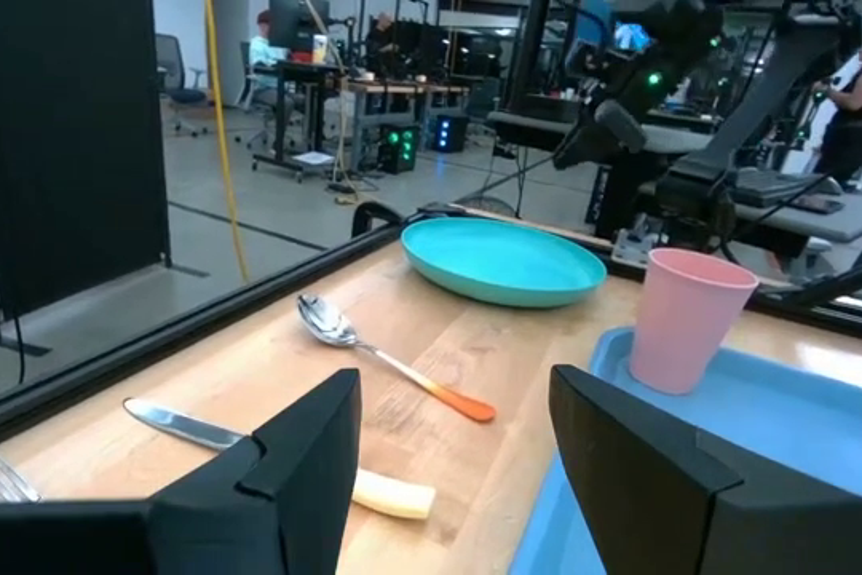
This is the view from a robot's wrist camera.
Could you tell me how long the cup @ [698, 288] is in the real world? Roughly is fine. 127 mm
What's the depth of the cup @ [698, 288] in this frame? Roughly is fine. 396 mm
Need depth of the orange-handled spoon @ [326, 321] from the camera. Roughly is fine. 450 mm
